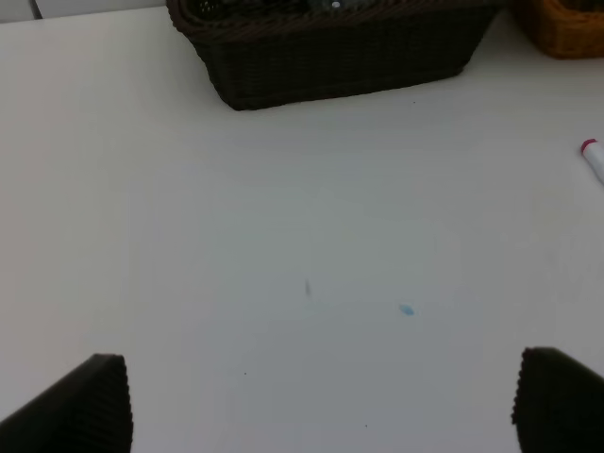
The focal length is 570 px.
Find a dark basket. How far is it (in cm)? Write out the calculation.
Location: (329, 57)
Edge pixels: (198, 55), (472, 55)
Span in the image = 472 - 198 = 274 px
Real span ≈ 24.0 cm
Distance = focal length × real span / span in the image = 570 × 24.0 / 274 = 49.9 cm
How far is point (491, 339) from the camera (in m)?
0.374
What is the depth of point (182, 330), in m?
0.375
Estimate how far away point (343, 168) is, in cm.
46.7
